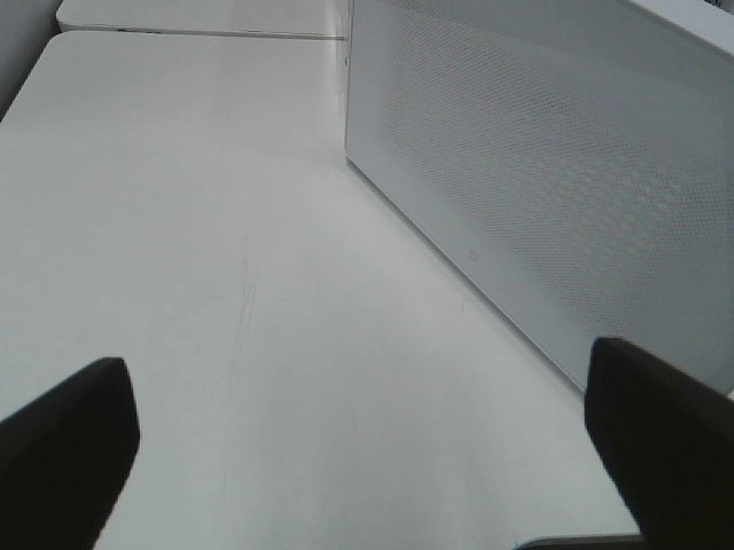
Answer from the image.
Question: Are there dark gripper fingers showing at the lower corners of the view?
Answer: Yes, one on each side.

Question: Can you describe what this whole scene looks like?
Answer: A smooth, pale surface with a few faint scratch-like marks fills most of the view. A grey panel with a finely dotted texture runs diagonally across the upper right. Two dark, blurry gripper fingers reach in from the lower left and lower right.

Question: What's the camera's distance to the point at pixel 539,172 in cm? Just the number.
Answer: 33.6

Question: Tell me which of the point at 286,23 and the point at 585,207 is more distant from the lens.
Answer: point at 286,23

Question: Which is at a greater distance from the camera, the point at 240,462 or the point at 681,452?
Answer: point at 240,462

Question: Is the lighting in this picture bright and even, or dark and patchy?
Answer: Bright and fairly even.

